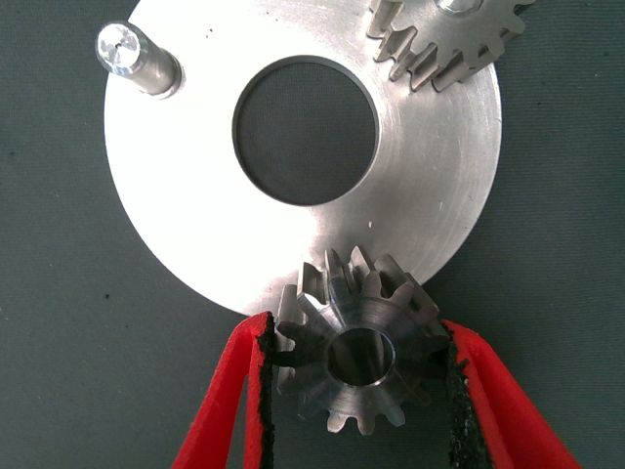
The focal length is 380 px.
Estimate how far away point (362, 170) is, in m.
0.132
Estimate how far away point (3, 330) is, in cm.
14.1
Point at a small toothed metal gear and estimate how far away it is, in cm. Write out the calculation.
Location: (365, 331)
Endpoints: (282, 335), (446, 346)
Span in pixels = √((446 - 282)² + (346 - 335)²) = 164 px
True span ≈ 3.8 cm
Distance from the camera = focal length × true span / span in pixels = 380 × 3.8 / 164 = 8.8 cm
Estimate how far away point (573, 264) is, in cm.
14.4
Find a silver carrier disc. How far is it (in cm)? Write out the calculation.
Location: (235, 243)
Endpoints: (108, 157), (497, 157)
Span in pixels = 497 - 108 = 389 px
True span ≈ 12.9 cm
Distance from the camera = focal length × true span / span in pixels = 380 × 12.9 / 389 = 12.6 cm
